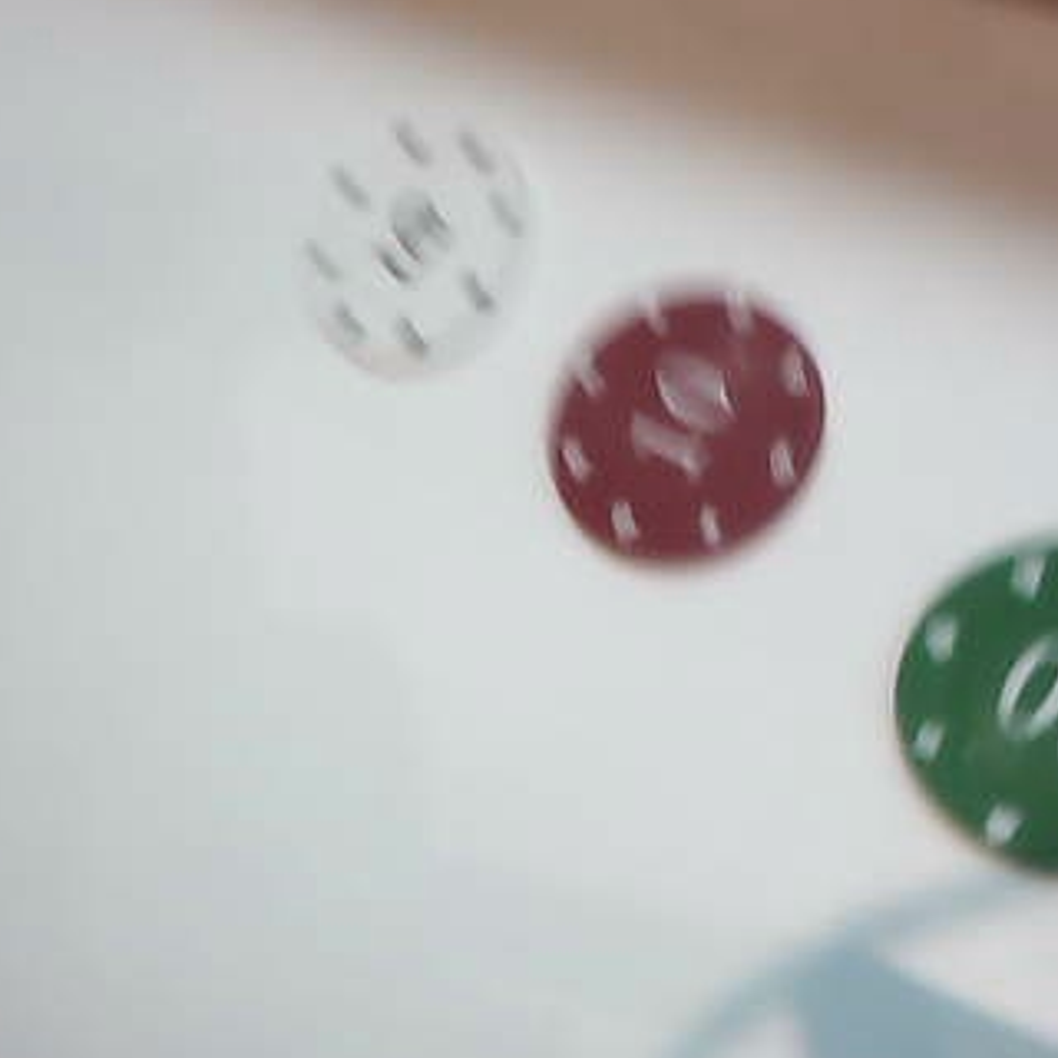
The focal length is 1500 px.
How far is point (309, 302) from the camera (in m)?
0.243
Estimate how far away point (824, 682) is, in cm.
18.9
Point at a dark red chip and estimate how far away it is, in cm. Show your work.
Position in the image: (686, 441)
Edges: (570, 507), (804, 351)
Span in pixels = √((804 - 570)² + (507 - 351)²) = 281 px
Physical span ≈ 3.8 cm
Depth = focal length × physical span / span in pixels = 1500 × 3.8 / 281 = 20.3 cm
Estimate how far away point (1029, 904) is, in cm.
17.3
